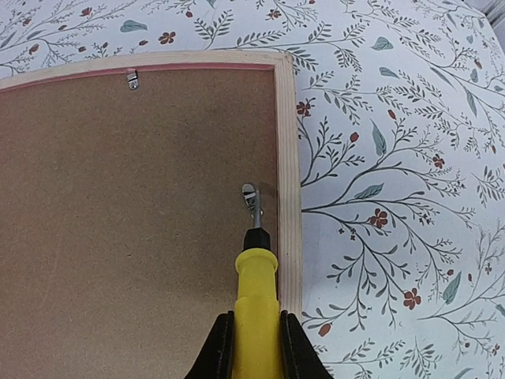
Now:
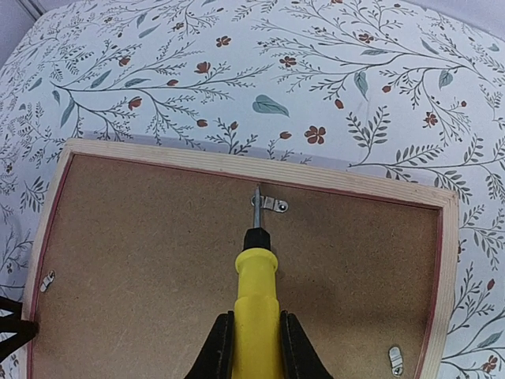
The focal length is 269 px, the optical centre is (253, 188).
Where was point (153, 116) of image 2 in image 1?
[47, 54]
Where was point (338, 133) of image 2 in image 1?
[186, 33]
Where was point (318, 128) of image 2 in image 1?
[169, 33]
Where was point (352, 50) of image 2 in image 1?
out of view
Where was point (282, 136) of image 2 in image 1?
[140, 43]
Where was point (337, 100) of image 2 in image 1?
[187, 12]
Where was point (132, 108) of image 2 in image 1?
[31, 53]
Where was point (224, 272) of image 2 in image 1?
[90, 143]
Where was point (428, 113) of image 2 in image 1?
[272, 10]
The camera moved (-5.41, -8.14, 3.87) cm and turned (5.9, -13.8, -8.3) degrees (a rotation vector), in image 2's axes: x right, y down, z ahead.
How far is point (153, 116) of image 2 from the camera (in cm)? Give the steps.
Same point in image 1: (47, 54)
Lens distortion: too large to triangulate
Depth by eye ≈ 22.6 cm
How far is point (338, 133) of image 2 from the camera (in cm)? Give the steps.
Same point in image 1: (186, 33)
Lens distortion: too large to triangulate
Depth by eye ≈ 19.8 cm
